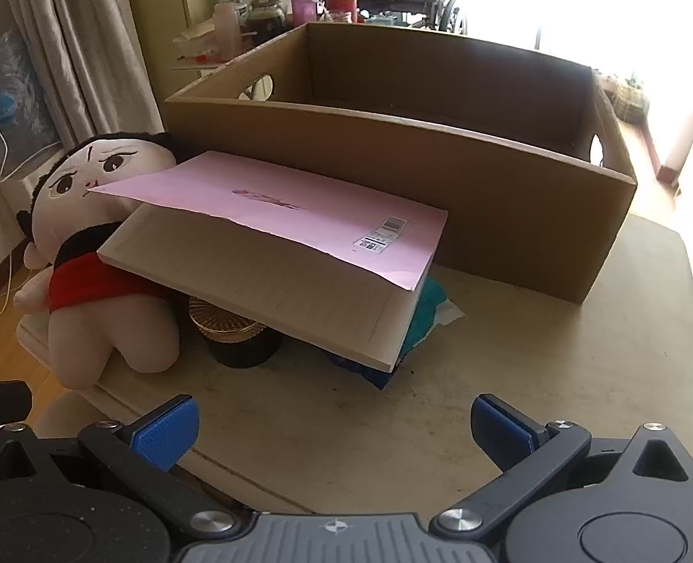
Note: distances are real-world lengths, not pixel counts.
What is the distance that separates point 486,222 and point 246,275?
0.172 metres

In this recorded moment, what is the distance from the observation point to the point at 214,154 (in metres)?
0.340

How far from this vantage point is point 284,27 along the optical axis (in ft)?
3.202

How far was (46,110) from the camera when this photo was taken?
2.948 feet

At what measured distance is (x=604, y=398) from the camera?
241 mm

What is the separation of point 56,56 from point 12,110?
0.192 meters

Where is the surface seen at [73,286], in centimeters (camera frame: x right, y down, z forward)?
(-19.4, 0.2, 26.1)

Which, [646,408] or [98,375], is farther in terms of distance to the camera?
[98,375]

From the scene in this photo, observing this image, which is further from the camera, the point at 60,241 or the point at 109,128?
the point at 109,128

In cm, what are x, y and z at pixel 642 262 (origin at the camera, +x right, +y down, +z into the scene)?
(27.6, -2.1, 33.1)

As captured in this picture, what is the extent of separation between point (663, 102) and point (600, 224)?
203.2cm

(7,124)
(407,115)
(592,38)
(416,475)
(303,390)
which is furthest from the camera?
(592,38)

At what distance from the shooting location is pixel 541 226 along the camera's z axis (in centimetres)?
27.8

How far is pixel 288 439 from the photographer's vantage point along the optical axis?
24.7 centimetres

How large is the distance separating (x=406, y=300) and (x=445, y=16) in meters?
1.578

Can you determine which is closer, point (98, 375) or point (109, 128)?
point (98, 375)

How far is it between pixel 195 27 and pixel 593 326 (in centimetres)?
126.7

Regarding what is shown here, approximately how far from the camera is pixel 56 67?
0.812 metres

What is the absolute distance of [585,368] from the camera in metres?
0.260

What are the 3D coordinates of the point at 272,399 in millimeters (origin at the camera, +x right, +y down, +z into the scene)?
(-48, 76, 268)

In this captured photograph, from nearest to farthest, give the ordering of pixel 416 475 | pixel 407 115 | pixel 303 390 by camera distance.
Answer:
pixel 416 475
pixel 303 390
pixel 407 115

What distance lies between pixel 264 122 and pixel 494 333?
0.233 metres

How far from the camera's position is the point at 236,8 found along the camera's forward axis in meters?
0.906
